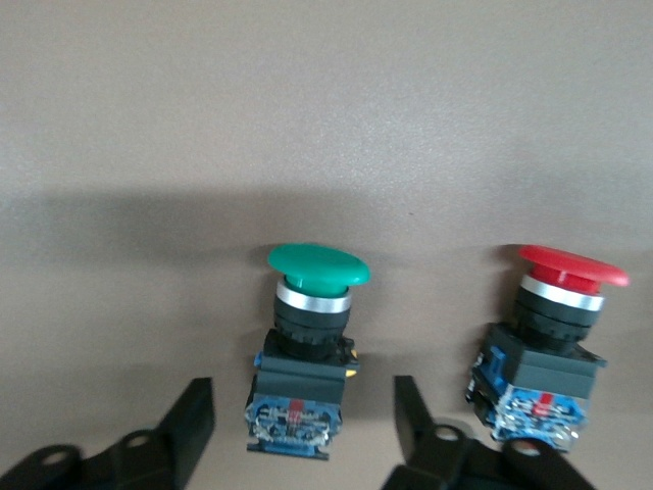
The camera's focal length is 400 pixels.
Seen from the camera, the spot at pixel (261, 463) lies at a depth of 17.6 cm.
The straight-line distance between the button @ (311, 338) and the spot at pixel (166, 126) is 9.8 cm.
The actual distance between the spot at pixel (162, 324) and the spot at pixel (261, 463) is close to 7.7 cm.
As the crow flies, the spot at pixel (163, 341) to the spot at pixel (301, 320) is 6.5 cm.
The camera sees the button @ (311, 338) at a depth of 14.5 cm.
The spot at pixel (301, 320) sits 14.2 cm from the camera.
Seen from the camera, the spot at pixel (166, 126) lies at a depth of 15.2 cm.
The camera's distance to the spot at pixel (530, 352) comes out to 14.7 cm.
